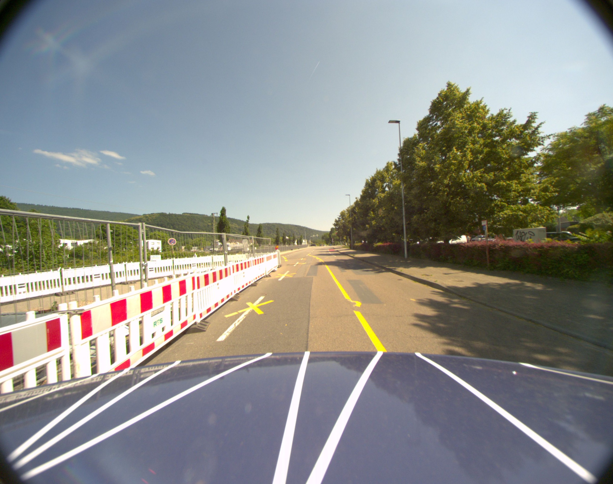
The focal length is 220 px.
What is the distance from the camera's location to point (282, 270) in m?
13.9

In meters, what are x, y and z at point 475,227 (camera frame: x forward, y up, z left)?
(14.26, 1.13, -11.15)

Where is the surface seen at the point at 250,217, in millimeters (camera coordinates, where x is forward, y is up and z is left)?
(31709, 3914, 8425)

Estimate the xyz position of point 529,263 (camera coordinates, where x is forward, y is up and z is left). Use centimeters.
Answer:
(712, -64, -734)

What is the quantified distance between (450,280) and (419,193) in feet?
21.8

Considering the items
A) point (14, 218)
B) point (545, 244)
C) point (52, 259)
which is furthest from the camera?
point (14, 218)

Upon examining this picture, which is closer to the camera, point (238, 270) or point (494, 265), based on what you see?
point (238, 270)

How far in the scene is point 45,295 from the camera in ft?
28.7

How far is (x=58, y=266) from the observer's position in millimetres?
13796

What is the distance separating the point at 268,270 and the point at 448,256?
31.0 ft

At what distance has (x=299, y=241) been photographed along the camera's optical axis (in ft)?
233

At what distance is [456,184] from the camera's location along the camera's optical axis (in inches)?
472

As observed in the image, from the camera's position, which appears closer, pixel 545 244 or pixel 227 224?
pixel 545 244

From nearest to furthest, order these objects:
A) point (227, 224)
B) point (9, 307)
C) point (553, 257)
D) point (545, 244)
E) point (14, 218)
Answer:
point (553, 257), point (545, 244), point (9, 307), point (227, 224), point (14, 218)

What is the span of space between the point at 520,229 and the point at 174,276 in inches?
755

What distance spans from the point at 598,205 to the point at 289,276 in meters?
22.0

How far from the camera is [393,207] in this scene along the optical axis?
1883 cm

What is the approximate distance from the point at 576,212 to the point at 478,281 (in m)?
23.7

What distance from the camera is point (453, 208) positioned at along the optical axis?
11.5m

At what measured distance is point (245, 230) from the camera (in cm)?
3158

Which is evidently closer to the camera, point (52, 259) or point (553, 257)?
point (553, 257)

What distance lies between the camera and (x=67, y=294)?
9320 mm

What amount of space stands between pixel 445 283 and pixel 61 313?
12.5m
